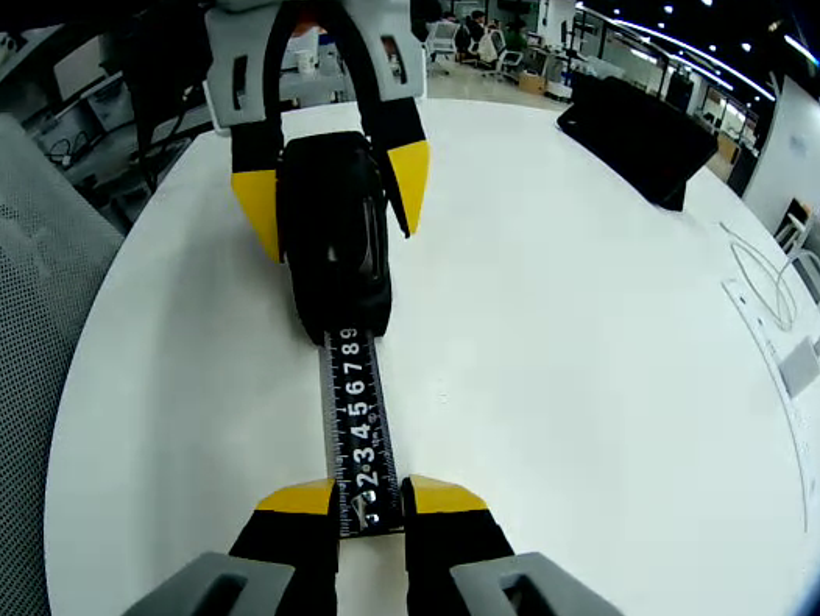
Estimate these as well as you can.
Operator: Would you mind estimating how wide the tape measure is?
Robot: 2.3 centimetres
Operator: Say the depth of the tape measure.
Robot: 11.8 centimetres
